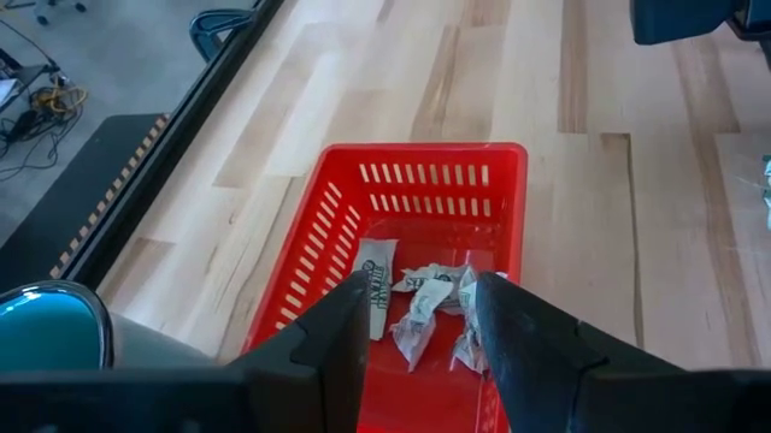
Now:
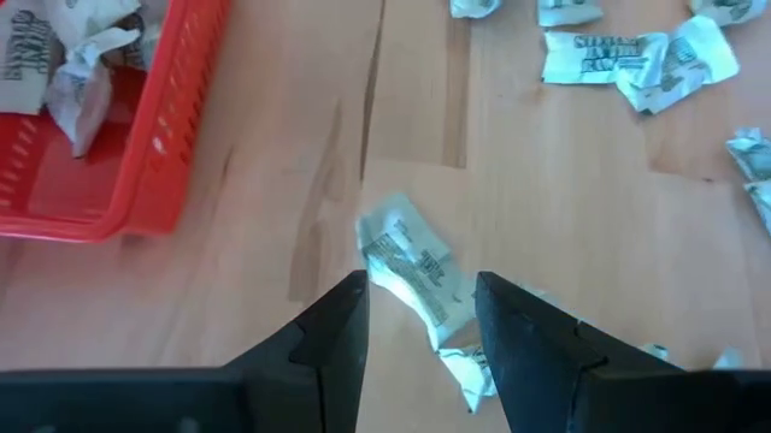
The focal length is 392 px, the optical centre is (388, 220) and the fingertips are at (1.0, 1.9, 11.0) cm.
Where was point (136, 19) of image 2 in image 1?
[449, 275]
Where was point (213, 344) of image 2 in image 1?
out of view
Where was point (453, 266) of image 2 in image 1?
out of view
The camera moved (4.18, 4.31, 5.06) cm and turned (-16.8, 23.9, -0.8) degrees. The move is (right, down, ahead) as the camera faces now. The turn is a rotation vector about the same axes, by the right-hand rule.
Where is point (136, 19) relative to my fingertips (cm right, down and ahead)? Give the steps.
Same point in image 1: (449, 275)
Lens distortion: small
Corrected for the turn = (449, 275) rotated by (16.8, -23.9, 0.8) degrees = (281, 157)
Disparity in x = 281 - 136 = 145 px
Pixels from centre = 281 - 388 = -107 px
Depth = (focal length * move right - pixels from centre * move ahead) / disparity = (392 * 4.18 - (-107) * 5.06) / 145 = (1638.56 - (-541.42)) / 145 = 2179.98 / 145 = 15.0 cm
Right of the camera: about -9.8 cm
Down from the camera: about -7.8 cm
Offset = (right, down, depth) - fingertips = (-9.8, -7.8, 15.0) - (1.0, 1.9, 11.0) = (-10.8, -9.7, 4.0) cm
Between the fingers? no
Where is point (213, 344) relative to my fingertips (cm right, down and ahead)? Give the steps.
Same point in image 1: out of view, so can't triangulate
Depth by eye: about 14.0 cm
Right of the camera = (x - centre x) * depth / focal length = (213 - 388) * 14.0 / 392 = -6.2 cm
Down from the camera = (y - centre y) * depth / focal length = (344 - 220) * 14.0 / 392 = 4.4 cm
Offset = (right, down, depth) - fingertips = (-6.2, 4.4, 14.0) - (1.0, 1.9, 11.0) = (-7.2, 2.5, 3.0) cm
Between the fingers? no
